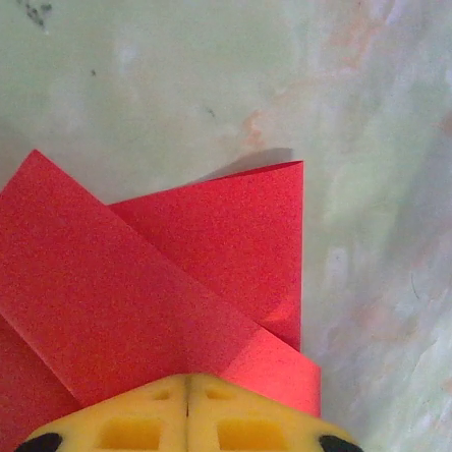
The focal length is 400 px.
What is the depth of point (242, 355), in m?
0.101
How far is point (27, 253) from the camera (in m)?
0.064
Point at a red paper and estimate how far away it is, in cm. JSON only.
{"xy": [112, 316], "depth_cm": 7.6}
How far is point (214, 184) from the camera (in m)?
0.085
